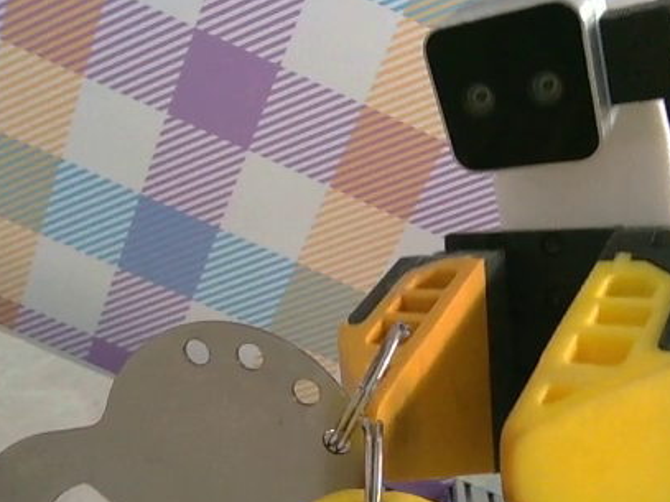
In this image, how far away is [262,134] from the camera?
0.66 m

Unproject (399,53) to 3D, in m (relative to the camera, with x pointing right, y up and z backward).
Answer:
(0.062, 0.186, -0.620)

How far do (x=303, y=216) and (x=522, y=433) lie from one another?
0.58m

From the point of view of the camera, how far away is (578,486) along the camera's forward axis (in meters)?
0.10

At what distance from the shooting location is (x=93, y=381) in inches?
25.08

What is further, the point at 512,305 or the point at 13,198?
the point at 13,198

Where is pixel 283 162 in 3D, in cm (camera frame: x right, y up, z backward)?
(-5.0, 8.9, -66.1)

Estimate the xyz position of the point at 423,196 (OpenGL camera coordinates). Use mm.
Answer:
(90, 54, -654)

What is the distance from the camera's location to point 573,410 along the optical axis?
10.2 centimetres

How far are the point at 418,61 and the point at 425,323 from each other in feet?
1.71

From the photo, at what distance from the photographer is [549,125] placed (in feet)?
0.55

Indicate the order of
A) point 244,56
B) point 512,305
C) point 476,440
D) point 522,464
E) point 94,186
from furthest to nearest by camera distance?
point 94,186, point 244,56, point 512,305, point 476,440, point 522,464

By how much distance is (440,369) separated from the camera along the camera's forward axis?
0.14 m

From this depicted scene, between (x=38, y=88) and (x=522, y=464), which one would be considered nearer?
(x=522, y=464)

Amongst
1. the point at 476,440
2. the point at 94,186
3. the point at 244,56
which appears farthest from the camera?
the point at 94,186

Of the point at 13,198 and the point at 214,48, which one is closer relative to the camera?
the point at 214,48

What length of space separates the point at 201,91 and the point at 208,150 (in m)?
0.06

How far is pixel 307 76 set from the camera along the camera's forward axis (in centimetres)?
63.6

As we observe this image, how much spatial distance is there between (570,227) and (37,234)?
2.154 ft

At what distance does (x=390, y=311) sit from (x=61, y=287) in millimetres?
649

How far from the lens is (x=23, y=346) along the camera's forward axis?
64.2 cm

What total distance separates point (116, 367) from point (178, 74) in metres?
0.33

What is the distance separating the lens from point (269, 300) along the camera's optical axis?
701mm
